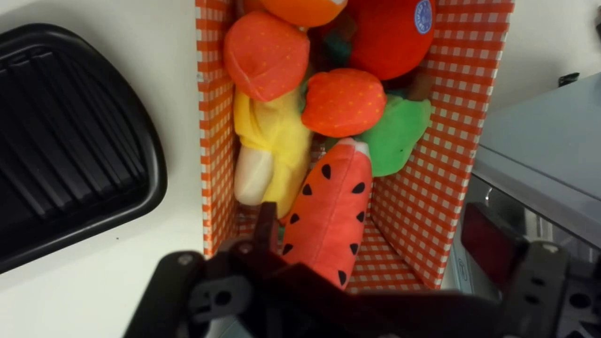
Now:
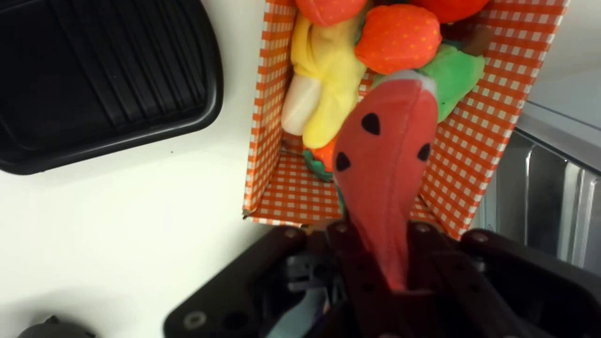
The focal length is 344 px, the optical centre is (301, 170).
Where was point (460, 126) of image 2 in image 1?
[417, 172]
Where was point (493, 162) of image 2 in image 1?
[456, 210]
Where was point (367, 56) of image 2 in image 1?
[315, 125]
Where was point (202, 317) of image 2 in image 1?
on the gripper
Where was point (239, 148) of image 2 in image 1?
[193, 221]
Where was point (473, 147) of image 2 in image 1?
[434, 194]
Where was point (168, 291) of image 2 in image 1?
out of view
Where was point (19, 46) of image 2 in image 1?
out of view
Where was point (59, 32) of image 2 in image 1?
out of view
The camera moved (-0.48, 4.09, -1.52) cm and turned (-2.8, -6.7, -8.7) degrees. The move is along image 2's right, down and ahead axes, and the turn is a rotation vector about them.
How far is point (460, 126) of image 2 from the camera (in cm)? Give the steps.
In image 1: (417, 172)
Lens distortion: small
With the camera's turn undone = (417, 172) rotated by (2.8, 6.7, 8.7) degrees = (463, 176)
Parallax in y = 176 - 126 = 50 px
Pixels from centre = 176 - 170 = 6 px
Depth = (focal length * move down - pixels from centre * move ahead) / parallax = (344 * 4.09 - 6 * (-1.52)) / 50 = (1406.96 - (-9.12)) / 50 = 1416.08 / 50 = 28.3 cm
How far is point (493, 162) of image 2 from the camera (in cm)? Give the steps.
In image 1: (456, 210)
Lens distortion: small
With the camera's turn undone = (456, 210) rotated by (2.8, 6.7, 8.7) degrees = (499, 222)
Parallax in y = 222 - 162 = 60 px
Pixels from centre = 222 - 170 = 52 px
Depth = (focal length * move down - pixels from centre * move ahead) / parallax = (344 * 4.09 - 52 * (-1.52)) / 60 = (1406.96 - (-79.04)) / 60 = 1486 / 60 = 24.8 cm
